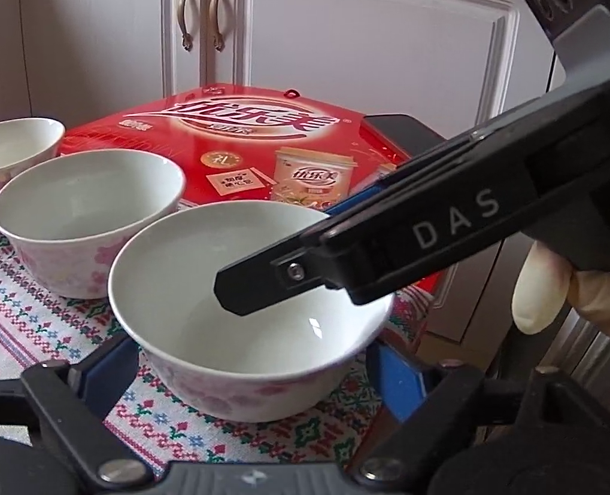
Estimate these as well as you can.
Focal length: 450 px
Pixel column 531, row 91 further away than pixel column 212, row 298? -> Yes
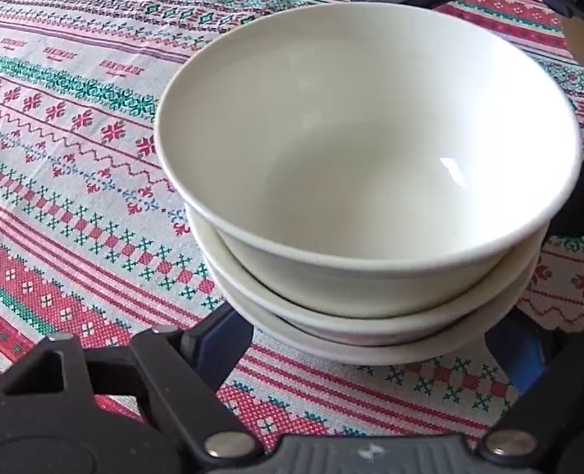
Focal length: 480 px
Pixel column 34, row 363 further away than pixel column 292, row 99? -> No
